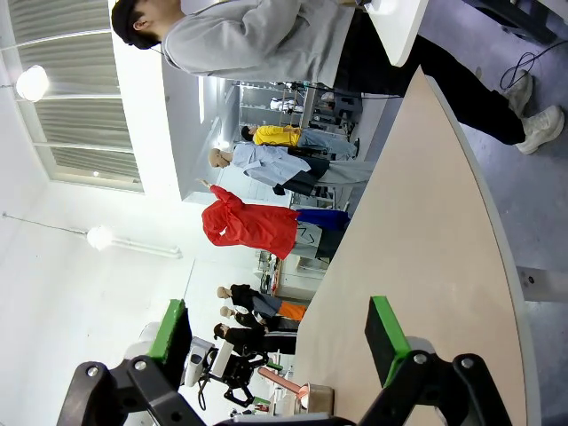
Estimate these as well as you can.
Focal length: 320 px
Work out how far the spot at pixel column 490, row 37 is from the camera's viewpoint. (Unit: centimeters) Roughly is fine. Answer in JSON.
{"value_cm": 127}
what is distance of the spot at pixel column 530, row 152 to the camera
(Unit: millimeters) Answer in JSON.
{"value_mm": 1029}
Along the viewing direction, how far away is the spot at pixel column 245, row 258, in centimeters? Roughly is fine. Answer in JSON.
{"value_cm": 484}
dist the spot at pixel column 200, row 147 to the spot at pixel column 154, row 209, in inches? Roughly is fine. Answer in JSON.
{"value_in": 46}
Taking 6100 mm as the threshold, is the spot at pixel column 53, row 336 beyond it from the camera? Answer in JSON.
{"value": false}
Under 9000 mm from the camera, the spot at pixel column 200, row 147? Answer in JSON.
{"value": true}
